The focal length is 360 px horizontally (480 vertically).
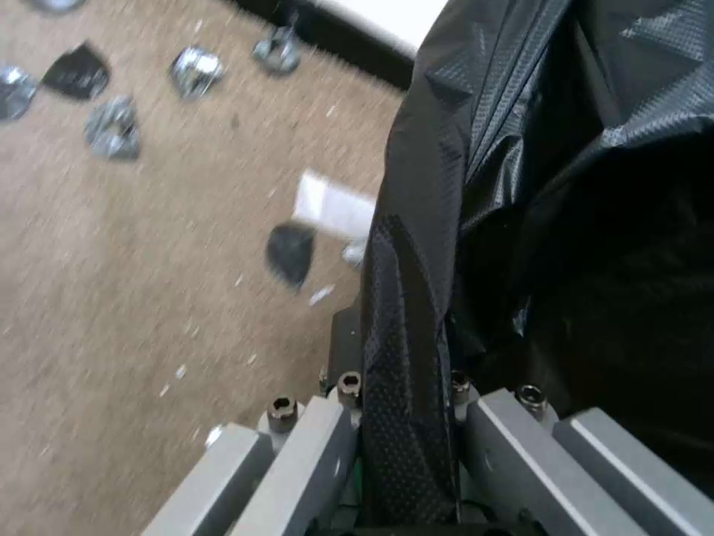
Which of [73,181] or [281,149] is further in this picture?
[281,149]

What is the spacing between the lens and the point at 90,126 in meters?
0.369

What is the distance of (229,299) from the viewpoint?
0.361 m

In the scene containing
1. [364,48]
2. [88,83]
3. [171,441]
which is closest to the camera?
[171,441]

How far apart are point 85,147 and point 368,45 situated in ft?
1.126

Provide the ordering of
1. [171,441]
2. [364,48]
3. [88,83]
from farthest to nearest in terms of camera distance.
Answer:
[364,48] → [88,83] → [171,441]

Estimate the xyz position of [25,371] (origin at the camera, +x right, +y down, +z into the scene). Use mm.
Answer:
(-265, 58, 288)

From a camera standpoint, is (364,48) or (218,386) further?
(364,48)

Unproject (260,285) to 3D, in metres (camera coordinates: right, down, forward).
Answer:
(-0.100, 0.009, 0.376)

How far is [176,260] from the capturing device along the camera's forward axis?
0.355 meters

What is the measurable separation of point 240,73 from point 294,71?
0.070 meters

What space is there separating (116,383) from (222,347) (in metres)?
0.087

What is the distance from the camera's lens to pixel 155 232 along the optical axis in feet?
1.171

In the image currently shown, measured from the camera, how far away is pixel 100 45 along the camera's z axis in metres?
0.400

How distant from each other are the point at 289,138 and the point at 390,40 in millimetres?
171

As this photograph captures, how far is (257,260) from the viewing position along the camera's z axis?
0.383m

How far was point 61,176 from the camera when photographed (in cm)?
34.4

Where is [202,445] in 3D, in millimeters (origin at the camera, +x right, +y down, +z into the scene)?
(-134, 110, 312)

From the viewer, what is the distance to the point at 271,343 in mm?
361

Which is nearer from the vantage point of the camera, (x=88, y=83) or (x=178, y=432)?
(x=178, y=432)

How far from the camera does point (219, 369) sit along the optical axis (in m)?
0.337

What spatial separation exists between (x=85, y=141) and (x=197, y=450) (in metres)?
0.259

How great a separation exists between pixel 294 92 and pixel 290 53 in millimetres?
48
